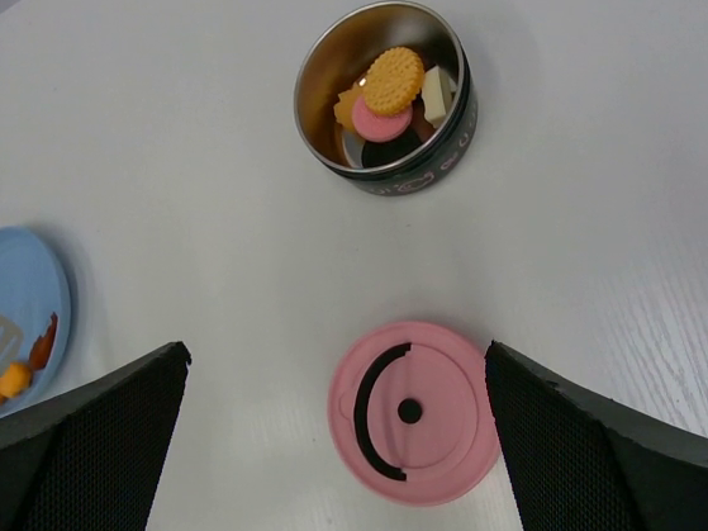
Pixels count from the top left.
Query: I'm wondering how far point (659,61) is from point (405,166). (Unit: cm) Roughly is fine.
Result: 18
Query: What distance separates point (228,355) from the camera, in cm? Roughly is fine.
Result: 41
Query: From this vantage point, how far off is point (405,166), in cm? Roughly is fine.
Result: 32
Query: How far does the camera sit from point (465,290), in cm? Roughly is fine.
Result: 35
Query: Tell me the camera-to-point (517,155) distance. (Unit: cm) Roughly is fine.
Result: 35
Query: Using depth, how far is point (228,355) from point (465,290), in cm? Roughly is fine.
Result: 20
